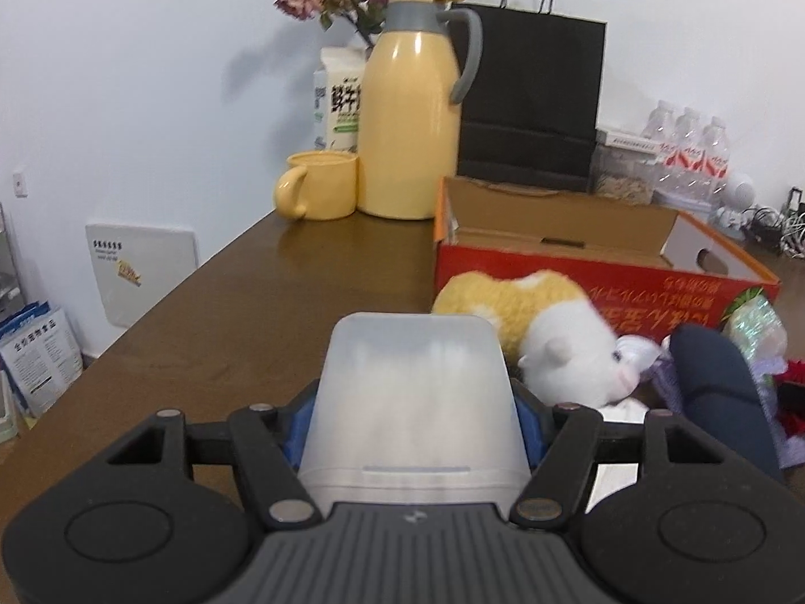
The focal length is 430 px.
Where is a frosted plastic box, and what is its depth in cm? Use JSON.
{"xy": [455, 414], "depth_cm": 11.5}
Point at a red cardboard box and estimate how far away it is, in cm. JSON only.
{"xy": [653, 268], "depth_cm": 28.5}
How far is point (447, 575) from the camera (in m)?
0.046
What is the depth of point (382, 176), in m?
0.537
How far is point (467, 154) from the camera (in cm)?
65.4
